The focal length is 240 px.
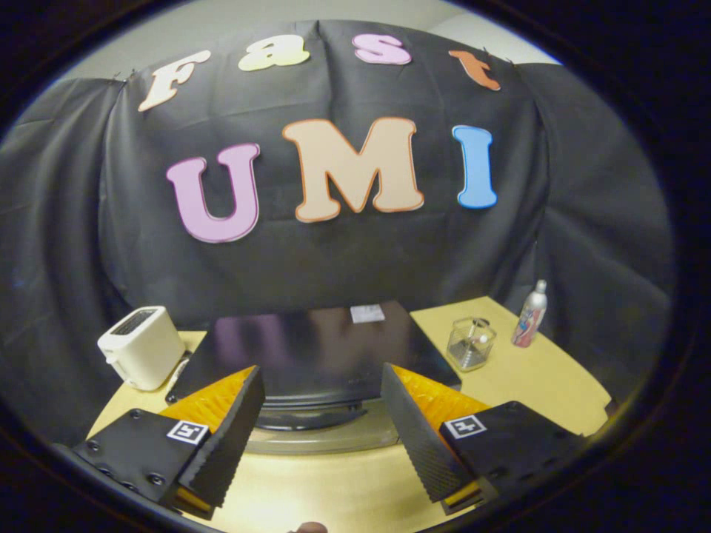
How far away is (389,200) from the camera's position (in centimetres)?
61.6

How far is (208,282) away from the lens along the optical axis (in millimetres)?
625

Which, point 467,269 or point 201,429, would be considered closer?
point 201,429

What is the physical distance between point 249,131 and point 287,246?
0.387 m

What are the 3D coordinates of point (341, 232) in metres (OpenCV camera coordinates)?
(-0.035, -0.104, 0.631)

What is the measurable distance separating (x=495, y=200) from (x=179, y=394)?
91.1cm

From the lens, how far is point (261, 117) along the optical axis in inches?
19.43

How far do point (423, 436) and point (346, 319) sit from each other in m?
0.288

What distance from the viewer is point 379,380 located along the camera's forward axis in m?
0.218

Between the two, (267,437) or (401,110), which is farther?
(401,110)

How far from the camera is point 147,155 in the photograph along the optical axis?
0.463 meters

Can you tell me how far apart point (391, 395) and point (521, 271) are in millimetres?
943

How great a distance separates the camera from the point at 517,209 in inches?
27.37

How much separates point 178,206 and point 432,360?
0.737m

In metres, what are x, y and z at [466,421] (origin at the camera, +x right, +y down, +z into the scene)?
(0.045, 0.065, 0.065)

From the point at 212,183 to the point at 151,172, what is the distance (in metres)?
0.248

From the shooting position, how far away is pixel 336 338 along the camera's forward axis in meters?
0.301

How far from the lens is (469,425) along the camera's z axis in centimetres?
6.3

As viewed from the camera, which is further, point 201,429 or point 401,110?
point 401,110

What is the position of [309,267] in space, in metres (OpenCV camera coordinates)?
(-0.125, 0.003, 0.652)

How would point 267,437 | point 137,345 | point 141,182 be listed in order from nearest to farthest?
1. point 267,437
2. point 137,345
3. point 141,182

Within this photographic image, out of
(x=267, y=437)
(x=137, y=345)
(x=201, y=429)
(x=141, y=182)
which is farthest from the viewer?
(x=141, y=182)

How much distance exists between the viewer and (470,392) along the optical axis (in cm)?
36.4
